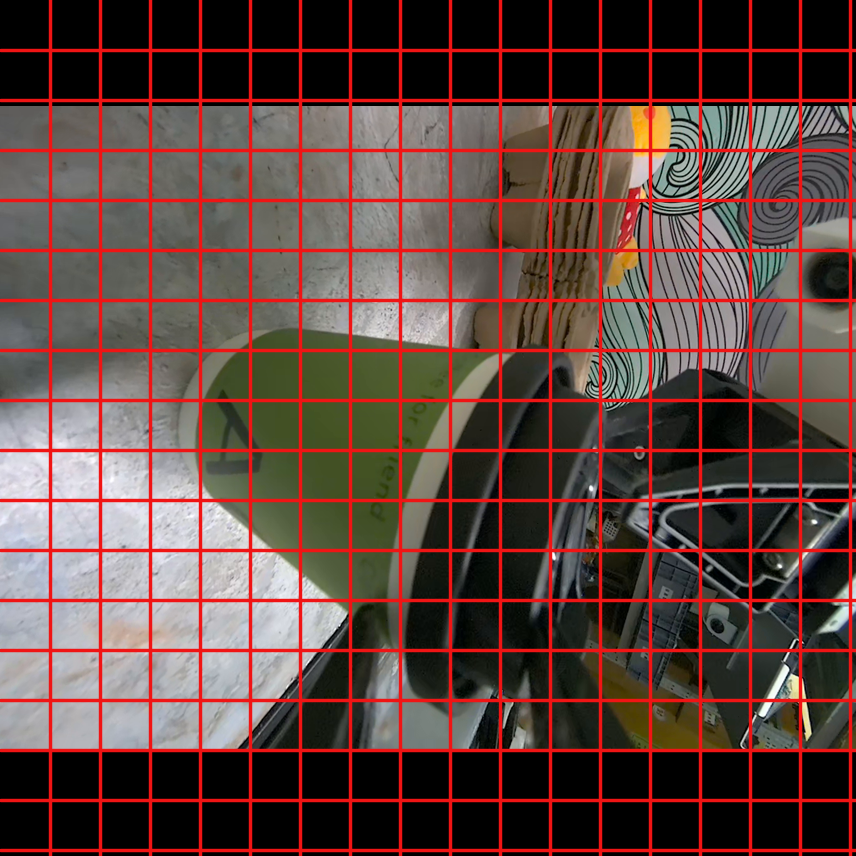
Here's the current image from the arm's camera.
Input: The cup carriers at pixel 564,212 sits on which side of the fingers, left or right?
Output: right
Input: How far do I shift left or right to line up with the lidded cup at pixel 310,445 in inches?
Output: 1.3 inches to the left
